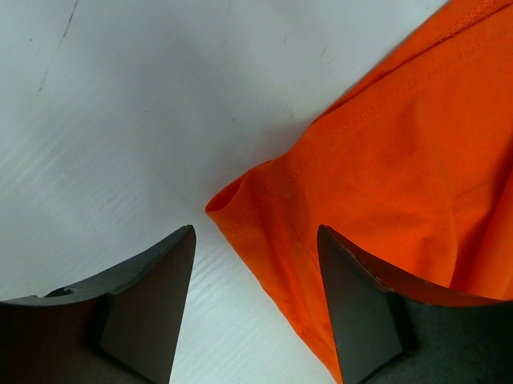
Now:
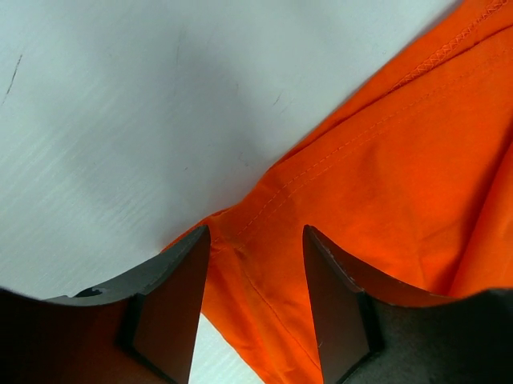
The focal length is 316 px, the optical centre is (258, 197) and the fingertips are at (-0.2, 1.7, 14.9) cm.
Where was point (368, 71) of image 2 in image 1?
[412, 25]
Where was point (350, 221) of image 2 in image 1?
[388, 176]
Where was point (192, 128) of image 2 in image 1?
[241, 78]
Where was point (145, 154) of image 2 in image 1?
[194, 103]
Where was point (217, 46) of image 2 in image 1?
out of view
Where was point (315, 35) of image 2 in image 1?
out of view
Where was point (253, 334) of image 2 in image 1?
[292, 288]
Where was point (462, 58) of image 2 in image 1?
[501, 14]
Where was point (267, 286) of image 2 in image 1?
[310, 237]
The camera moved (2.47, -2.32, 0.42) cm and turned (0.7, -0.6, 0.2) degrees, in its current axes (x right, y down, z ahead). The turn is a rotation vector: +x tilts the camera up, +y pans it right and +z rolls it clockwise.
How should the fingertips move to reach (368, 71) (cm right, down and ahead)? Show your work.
Same point in image 1: (412, 25)
Lens distortion: small
Without the rotation = (412, 25) rotated by (-0.7, 0.6, -0.2) degrees = (414, 29)
Shift in x = 414 - 368 = 46 px
Pixels from centre = 414 - 258 = 156 px
Depth = (focal length · move right - pixels from centre · move ahead) / shift = (316 · 2.47 - 156 · 0.42) / 46 = (780.52 - 65.52) / 46 = 715 / 46 = 15.5 cm
Right of the camera = (x - centre x) · depth / focal length = (368 - 258) · 15.5 / 316 = 5.4 cm
Down from the camera = (y - centre y) · depth / focal length = (71 - 197) · 15.5 / 316 = -6.2 cm
From the fingertips = (right, down, depth) - fingertips = (5.4, -6.2, 15.5) - (-0.2, 1.7, 14.9) = (5.6, -7.9, 0.6) cm
Is that point where the fingertips would close? no
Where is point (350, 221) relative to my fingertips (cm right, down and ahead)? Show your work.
Same point in image 1: (388, 176)
Lens distortion: small
Without the rotation = (388, 176) rotated by (-0.7, 0.6, -0.2) degrees = (392, 179)
Shift in x = 392 - 350 = 42 px
Pixels from centre = 392 - 258 = 134 px
Depth = (focal length · move right - pixels from centre · move ahead) / shift = (316 · 2.47 - 134 · 0.42) / 42 = (780.52 - 56.28) / 42 = 724.24 / 42 = 17.2 cm
Right of the camera = (x - centre x) · depth / focal length = (350 - 258) · 17.2 / 316 = 5.0 cm
Down from the camera = (y - centre y) · depth / focal length = (221 - 197) · 17.2 / 316 = 1.3 cm
From the fingertips = (right, down, depth) - fingertips = (5.0, 1.3, 17.2) - (-0.2, 1.7, 14.9) = (5.2, -0.4, 2.3) cm
Is that point where the fingertips would close? no
